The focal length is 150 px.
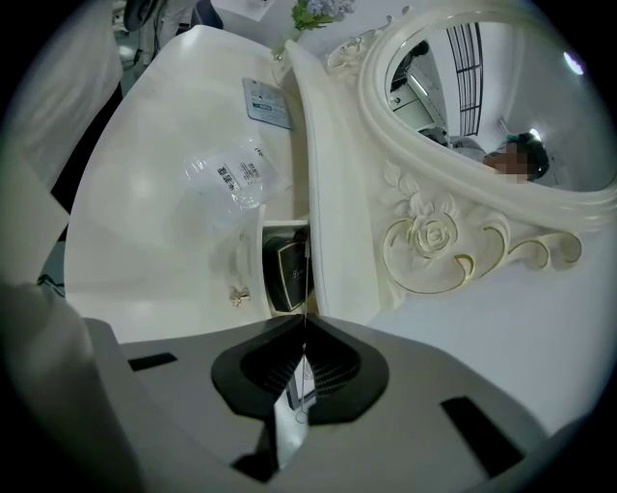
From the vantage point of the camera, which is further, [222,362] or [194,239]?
[194,239]

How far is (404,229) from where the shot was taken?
0.646 feet

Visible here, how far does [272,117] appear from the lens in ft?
0.787

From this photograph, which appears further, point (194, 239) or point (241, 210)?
point (241, 210)

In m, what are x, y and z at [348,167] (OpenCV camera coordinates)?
(0.066, -0.134, 0.229)

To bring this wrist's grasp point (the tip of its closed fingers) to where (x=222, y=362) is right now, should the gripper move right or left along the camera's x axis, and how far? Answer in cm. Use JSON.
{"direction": "left", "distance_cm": 2.7}

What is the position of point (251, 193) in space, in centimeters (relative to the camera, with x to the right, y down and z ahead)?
(-8.6, -7.6, 19.8)

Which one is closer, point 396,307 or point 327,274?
point 327,274

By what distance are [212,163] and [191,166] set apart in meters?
0.029

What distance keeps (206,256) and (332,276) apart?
0.151 metres

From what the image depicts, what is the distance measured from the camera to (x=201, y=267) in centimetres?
14.7

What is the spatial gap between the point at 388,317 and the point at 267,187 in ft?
1.007

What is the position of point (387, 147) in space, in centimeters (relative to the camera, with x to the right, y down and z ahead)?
(12.9, -16.4, 20.2)

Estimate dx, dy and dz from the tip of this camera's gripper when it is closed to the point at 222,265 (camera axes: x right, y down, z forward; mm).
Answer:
(-100, -28, 56)

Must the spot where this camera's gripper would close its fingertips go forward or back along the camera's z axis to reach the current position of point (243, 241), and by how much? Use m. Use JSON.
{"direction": "forward", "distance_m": 0.039}

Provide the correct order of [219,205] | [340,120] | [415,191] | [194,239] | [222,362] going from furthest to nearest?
[340,120] → [415,191] → [219,205] → [194,239] → [222,362]

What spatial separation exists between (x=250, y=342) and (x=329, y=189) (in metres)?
0.183

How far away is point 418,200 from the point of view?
0.600 ft

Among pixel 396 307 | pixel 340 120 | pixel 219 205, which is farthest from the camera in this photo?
pixel 340 120

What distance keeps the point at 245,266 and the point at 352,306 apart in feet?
0.479

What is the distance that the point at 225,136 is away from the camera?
0.579ft

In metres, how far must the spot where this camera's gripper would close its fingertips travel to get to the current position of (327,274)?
0.066

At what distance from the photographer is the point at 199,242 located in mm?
148

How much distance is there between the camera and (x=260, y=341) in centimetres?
6.2

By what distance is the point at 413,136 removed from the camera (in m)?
0.163

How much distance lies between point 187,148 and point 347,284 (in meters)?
0.283

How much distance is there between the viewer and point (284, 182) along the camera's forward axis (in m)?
0.247
